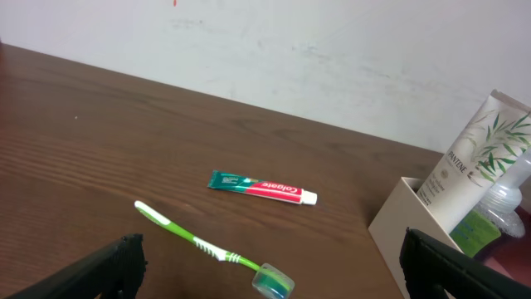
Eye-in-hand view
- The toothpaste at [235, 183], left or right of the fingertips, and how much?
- Left by 43 mm
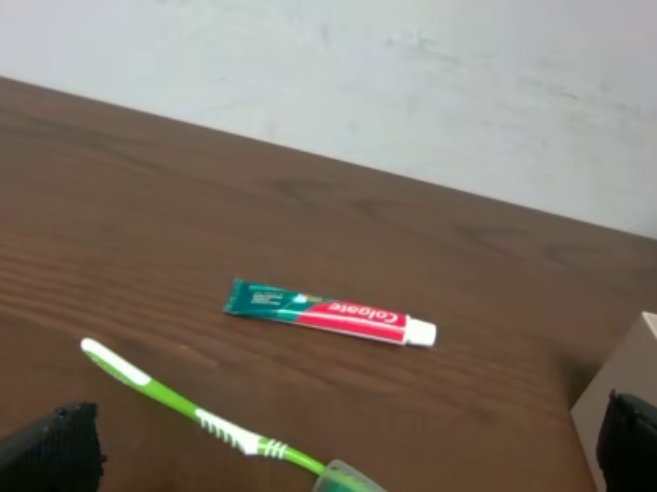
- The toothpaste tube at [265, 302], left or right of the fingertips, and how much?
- Left by 51 mm
